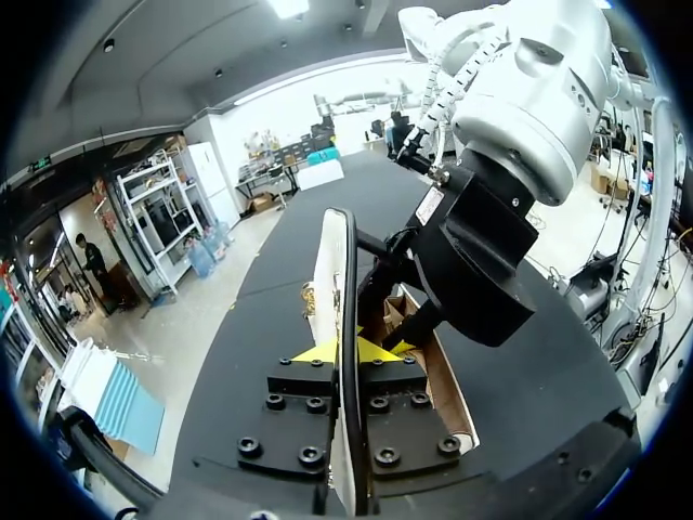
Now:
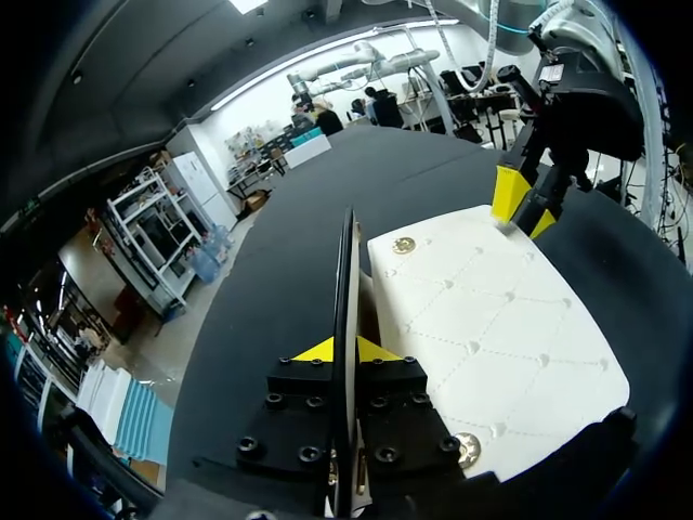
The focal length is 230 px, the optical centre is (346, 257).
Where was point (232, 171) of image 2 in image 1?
[243, 169]
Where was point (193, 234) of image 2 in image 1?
[195, 225]
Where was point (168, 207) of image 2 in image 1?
[175, 193]
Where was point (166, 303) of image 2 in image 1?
[157, 288]
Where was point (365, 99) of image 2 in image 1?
[385, 121]
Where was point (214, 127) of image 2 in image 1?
[234, 121]
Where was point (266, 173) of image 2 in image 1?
[277, 179]
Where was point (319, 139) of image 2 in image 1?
[334, 164]
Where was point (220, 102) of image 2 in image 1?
[244, 98]
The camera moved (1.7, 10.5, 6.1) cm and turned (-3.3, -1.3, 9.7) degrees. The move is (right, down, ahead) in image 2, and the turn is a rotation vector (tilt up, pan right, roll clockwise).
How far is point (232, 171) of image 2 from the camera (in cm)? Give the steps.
Same point in image 1: (243, 169)
Lens distortion: too large to triangulate
Estimated depth ~ 504.2 cm
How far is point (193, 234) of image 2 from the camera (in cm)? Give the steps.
Same point in image 1: (195, 225)
Lens distortion: too large to triangulate
Estimated depth ~ 336.3 cm
